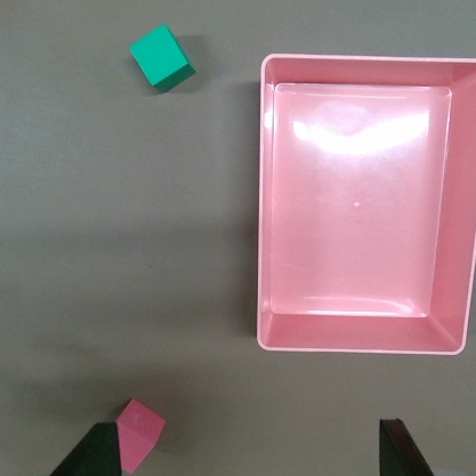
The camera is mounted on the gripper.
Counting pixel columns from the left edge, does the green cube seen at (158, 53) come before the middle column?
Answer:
yes
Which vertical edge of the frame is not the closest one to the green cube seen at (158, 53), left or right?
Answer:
right
